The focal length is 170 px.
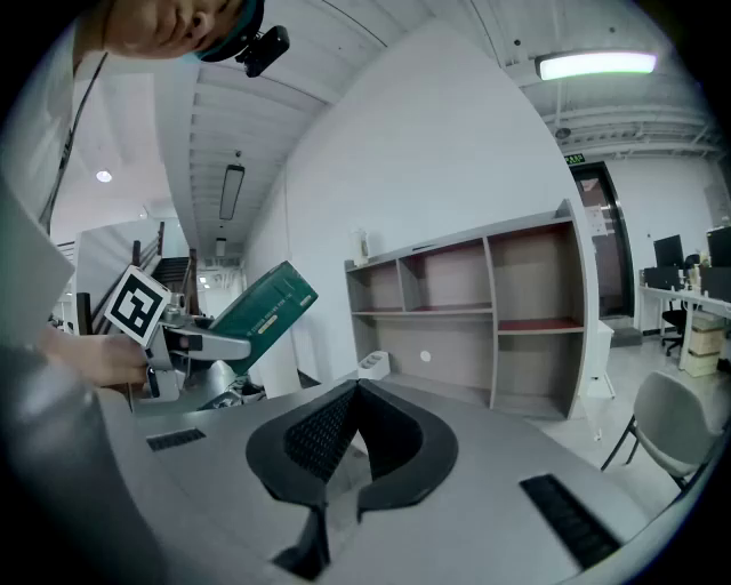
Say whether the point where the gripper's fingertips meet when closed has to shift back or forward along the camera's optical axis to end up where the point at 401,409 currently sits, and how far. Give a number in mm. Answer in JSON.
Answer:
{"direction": "back", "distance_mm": 38}

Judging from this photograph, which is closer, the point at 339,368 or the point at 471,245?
the point at 471,245

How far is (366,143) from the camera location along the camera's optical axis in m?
0.85

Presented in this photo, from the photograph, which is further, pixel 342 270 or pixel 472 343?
pixel 342 270

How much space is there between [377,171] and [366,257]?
481mm

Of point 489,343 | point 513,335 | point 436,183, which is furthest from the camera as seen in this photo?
point 436,183

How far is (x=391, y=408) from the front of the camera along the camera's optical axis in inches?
2.90

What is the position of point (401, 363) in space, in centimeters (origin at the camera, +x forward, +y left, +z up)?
(82.2, -18.3, -36.2)

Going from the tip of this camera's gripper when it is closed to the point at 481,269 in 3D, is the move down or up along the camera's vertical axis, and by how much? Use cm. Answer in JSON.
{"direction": "up", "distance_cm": 13.5}

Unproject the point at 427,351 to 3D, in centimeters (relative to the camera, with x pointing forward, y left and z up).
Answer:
(71.8, -27.7, -26.3)

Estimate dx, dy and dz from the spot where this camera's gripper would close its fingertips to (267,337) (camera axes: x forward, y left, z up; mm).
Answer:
(112, 129, -11)

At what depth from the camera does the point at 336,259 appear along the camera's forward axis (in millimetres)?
1117

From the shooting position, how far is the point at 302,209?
142.2 cm

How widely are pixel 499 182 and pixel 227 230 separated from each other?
4.42 m

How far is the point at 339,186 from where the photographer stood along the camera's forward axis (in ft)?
3.41

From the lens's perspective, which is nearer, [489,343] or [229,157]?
[489,343]

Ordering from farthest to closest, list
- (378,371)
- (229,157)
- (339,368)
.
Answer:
1. (229,157)
2. (339,368)
3. (378,371)

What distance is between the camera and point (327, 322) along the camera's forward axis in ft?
4.14

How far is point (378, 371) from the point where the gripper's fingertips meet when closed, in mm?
781

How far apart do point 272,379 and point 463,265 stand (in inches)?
54.44

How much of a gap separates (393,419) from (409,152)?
959mm

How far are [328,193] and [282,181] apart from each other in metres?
1.17

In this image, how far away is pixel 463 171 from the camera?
0.53m

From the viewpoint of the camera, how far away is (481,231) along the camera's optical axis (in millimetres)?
517

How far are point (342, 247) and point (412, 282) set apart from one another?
561 millimetres

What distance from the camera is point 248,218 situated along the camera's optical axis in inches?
112.94

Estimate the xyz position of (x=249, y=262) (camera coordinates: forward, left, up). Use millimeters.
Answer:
(3340, 2524, 651)
